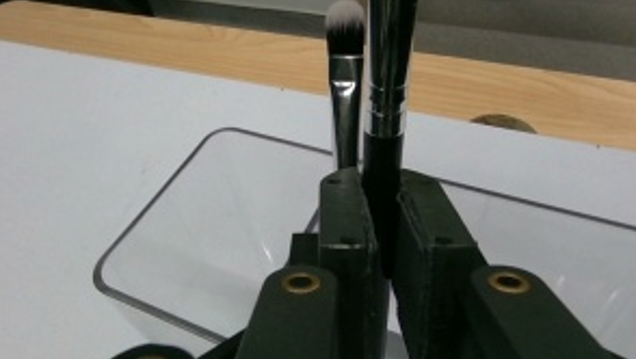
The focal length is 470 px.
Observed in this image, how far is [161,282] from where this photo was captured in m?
0.13

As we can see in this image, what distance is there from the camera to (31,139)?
1.065ft

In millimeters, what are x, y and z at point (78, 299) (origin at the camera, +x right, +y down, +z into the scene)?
(-116, 58, 232)

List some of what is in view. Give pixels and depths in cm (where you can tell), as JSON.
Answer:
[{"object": "black makeup brush", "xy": [386, 50]}, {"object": "thinner brush", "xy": [342, 72], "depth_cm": 10.0}, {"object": "clear acrylic organizer", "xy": [161, 234]}]

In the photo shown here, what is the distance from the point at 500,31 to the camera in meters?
1.44

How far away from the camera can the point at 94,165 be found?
11.75 inches

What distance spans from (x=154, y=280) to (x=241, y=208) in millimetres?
39

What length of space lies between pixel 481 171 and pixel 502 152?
2.1 cm

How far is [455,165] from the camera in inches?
10.32

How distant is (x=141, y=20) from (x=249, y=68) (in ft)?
0.51

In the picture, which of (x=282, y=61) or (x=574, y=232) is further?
(x=282, y=61)

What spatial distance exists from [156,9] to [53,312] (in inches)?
63.45

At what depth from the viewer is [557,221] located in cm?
11.9

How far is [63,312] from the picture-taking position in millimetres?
228

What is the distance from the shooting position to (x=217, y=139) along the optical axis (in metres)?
0.15

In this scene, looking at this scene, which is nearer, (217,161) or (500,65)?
(217,161)

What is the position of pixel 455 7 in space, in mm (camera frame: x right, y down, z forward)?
(466, -582, 1569)

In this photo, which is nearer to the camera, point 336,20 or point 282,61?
point 336,20
